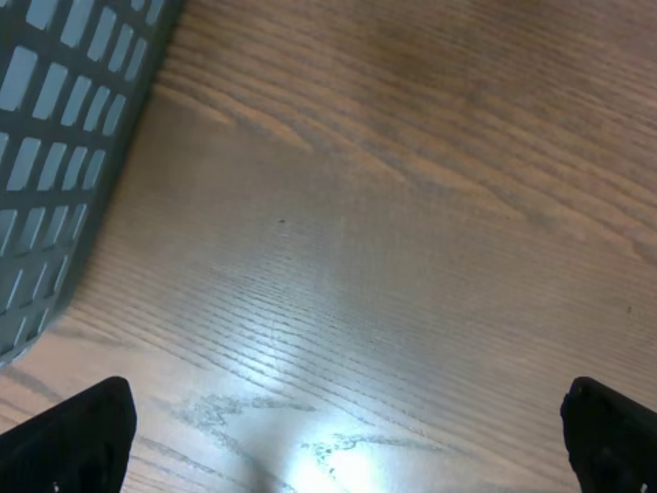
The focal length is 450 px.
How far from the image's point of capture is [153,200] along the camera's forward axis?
33.4 centimetres

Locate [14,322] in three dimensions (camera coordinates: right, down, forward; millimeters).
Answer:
(-182, 44, 262)

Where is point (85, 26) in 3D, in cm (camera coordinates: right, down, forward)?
(-11.4, -10.3, 21.2)

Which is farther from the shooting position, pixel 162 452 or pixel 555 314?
pixel 162 452

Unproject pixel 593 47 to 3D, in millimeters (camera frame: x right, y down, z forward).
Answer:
(185, -139, 302)

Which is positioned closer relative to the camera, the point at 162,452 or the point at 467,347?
the point at 467,347

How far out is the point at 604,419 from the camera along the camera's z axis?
0.079 m

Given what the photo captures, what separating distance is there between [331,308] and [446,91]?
177 millimetres

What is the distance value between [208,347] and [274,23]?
241 millimetres

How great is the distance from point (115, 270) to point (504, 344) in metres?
0.296

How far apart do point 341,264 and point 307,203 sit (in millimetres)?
51

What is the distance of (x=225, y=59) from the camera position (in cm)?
32.1

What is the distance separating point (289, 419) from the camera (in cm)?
33.9

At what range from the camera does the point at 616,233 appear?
310 millimetres

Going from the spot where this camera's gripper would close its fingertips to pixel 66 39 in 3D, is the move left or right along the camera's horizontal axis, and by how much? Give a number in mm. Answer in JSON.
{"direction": "left", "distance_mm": 120}

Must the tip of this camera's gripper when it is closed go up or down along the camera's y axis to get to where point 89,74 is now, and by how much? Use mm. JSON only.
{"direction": "up", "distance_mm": 122}

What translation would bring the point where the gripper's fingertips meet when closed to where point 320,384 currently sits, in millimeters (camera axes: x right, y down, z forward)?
(-8, 70, 240)

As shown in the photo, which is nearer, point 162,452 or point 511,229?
point 511,229

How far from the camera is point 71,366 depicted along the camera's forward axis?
34.9 cm

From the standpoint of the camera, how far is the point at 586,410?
8.5 centimetres

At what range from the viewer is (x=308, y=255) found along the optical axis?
1.076 feet

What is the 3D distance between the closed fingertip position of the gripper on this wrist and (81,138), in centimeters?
22.9

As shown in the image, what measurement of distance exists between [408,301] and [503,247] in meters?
0.079

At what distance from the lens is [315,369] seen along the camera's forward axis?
0.335m

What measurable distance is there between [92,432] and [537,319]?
0.308 metres
